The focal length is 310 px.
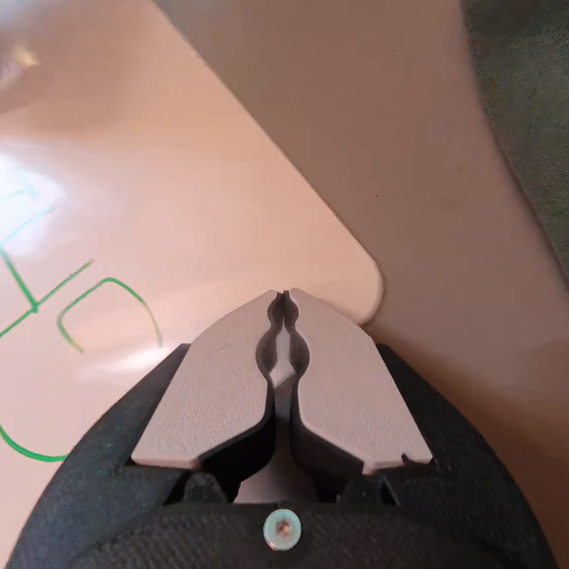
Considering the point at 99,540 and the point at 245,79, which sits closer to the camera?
the point at 99,540

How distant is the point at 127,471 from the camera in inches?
2.29

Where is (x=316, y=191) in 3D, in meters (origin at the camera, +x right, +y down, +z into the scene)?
(0.016, -0.045, 0.162)

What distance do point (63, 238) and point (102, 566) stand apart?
174mm

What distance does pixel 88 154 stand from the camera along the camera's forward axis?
0.609 feet

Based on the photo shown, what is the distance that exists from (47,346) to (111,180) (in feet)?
0.311

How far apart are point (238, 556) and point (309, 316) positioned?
73 millimetres

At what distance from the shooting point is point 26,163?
190mm

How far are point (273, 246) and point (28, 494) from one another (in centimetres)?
16.7

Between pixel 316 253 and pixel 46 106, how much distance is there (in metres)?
0.186

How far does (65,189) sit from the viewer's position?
182mm

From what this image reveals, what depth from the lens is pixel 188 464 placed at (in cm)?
6.0

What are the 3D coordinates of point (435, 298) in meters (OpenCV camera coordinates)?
(0.069, 0.007, 0.141)

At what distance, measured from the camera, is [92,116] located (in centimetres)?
19.2

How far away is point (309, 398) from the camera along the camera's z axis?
2.96 inches

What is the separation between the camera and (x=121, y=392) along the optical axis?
147 mm

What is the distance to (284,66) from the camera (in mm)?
184

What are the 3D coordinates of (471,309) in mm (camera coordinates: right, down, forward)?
(83, 12, 138)

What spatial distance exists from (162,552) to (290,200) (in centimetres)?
14.6
